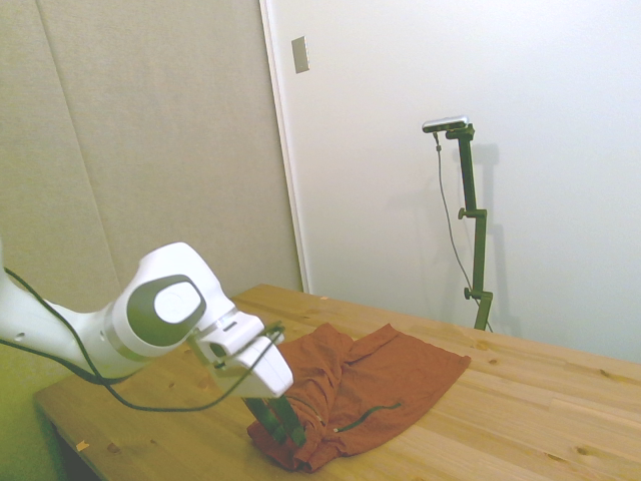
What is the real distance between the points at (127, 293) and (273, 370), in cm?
20.4
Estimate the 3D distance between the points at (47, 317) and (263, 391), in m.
0.283
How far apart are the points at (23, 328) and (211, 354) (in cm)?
21.8
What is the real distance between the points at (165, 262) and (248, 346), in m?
0.160
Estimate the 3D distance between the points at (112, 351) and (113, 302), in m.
0.059
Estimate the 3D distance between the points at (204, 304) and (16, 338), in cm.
20.9
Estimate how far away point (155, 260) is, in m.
0.529
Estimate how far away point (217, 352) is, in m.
0.526
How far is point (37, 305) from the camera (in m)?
0.474
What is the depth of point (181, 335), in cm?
48.0
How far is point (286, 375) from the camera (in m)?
0.516
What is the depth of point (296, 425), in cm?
57.0
